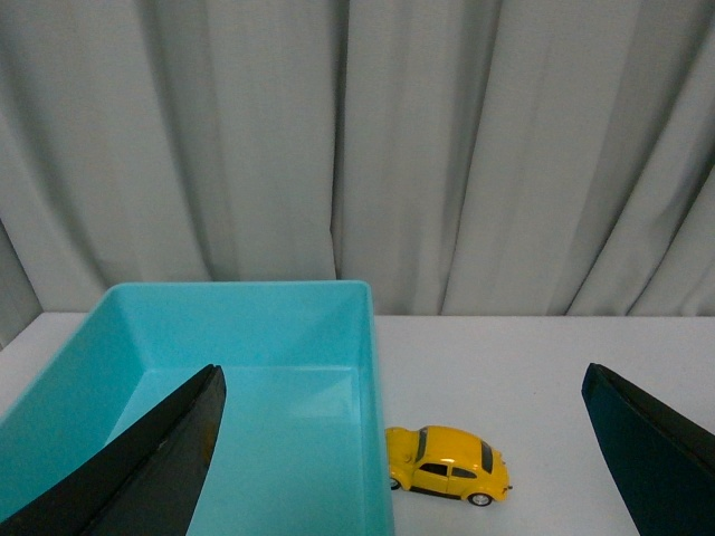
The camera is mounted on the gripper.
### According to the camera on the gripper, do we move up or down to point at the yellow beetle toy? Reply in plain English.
Pointing the TCP at the yellow beetle toy means moving it in the image down.

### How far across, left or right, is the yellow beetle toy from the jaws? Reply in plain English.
The sideways correction needed to align the end effector with the yellow beetle toy is 57 mm to the right.

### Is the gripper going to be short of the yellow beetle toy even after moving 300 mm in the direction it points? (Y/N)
N.

